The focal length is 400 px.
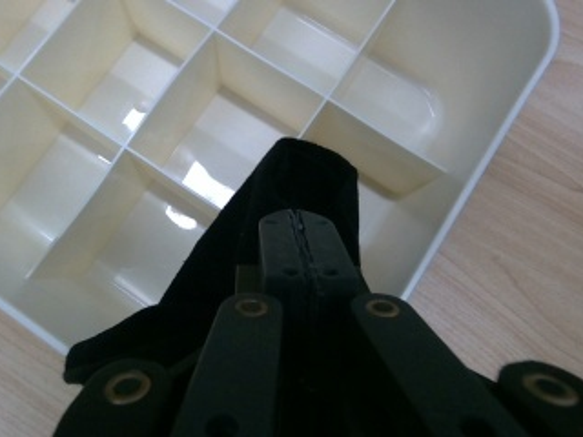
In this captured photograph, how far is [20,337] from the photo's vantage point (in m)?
0.184

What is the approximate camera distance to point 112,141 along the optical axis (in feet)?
0.522

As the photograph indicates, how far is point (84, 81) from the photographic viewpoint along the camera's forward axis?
0.635 ft

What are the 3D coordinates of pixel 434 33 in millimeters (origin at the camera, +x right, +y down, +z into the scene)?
(67, -87, 192)

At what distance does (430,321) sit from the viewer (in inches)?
8.00

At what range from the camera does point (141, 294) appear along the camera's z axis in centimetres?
19.0

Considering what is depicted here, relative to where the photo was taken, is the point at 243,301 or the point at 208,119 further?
the point at 208,119

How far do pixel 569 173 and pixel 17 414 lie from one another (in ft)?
1.007

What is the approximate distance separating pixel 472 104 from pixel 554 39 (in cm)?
5.4

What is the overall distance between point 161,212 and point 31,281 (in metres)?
0.070

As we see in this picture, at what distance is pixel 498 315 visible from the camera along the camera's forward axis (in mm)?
207

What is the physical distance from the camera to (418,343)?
63 mm

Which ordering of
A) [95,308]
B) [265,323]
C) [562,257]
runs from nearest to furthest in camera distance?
1. [265,323]
2. [95,308]
3. [562,257]

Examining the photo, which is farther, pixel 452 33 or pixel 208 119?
pixel 208 119

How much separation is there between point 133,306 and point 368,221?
0.126m

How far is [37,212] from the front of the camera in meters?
0.192

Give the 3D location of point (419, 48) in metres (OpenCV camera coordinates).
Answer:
(0.064, -0.086, 0.204)

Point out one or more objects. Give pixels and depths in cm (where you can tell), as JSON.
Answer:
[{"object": "black cloth", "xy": [301, 168]}, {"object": "tray", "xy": [511, 117], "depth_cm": 13.9}]
